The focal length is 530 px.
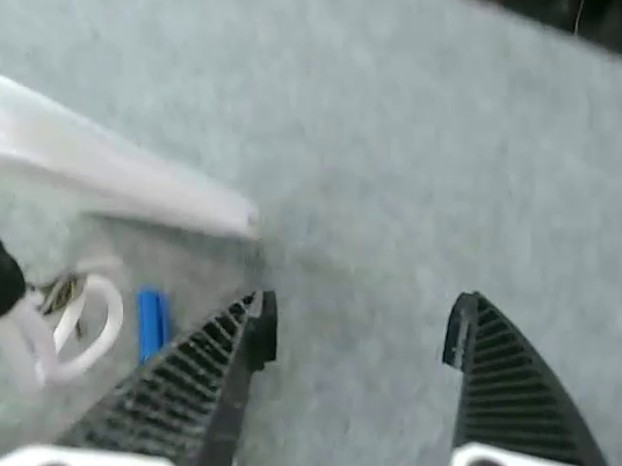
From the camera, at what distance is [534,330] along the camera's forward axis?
30.5cm

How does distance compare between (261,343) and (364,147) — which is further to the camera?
(364,147)

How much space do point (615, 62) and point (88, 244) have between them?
1.329 ft

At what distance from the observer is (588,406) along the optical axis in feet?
0.95

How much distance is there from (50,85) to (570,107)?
36.8 cm

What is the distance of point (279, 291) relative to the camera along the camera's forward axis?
30.5 centimetres

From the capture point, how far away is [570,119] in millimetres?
379

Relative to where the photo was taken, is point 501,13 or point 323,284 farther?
point 501,13

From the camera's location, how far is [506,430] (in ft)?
0.28

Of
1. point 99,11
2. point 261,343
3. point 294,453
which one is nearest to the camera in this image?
point 261,343

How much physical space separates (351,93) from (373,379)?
0.656ft

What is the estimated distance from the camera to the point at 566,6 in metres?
1.28

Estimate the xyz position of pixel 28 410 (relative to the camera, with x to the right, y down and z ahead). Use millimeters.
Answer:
(-141, 89, 268)

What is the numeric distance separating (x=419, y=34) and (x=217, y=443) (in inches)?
15.01

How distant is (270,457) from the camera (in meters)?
0.27

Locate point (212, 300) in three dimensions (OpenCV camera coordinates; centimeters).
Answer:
(-5.5, 3.8, 30.0)

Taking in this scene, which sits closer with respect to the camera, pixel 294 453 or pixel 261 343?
pixel 261 343

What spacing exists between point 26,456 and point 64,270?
0.25 m

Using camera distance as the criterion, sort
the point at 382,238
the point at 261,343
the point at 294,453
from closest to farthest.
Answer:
the point at 261,343 < the point at 294,453 < the point at 382,238

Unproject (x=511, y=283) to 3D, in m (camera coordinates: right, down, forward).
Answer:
(0.120, 0.030, 0.318)

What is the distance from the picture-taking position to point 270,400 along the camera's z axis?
280mm

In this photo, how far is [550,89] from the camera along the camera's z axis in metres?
0.39

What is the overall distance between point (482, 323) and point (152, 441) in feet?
0.23
